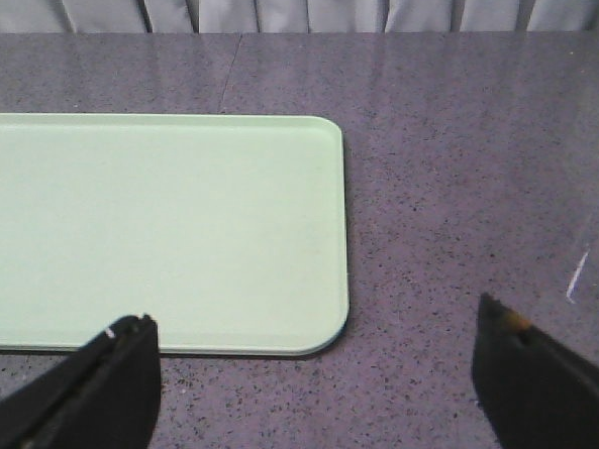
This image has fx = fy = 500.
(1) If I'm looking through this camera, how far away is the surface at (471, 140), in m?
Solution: In this image, the depth of the surface at (471, 140) is roughly 0.466 meters.
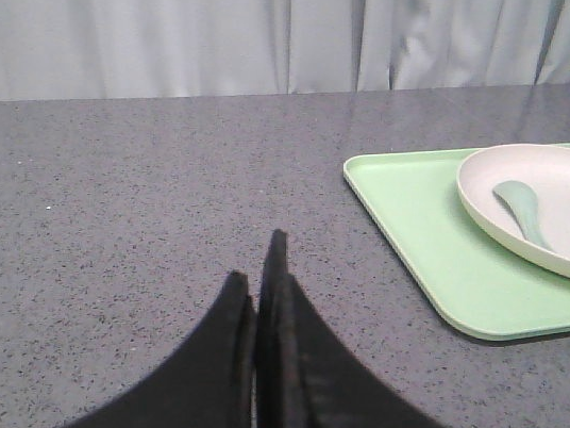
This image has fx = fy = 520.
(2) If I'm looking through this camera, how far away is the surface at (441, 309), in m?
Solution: In this image, the depth of the surface at (441, 309) is roughly 0.372 meters.
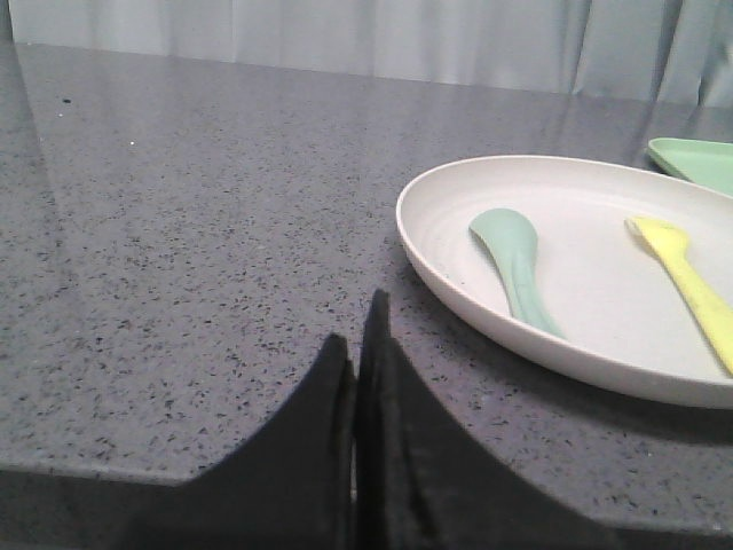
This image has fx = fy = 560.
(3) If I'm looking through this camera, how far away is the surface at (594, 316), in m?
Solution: In this image, the depth of the surface at (594, 316) is roughly 0.267 meters.
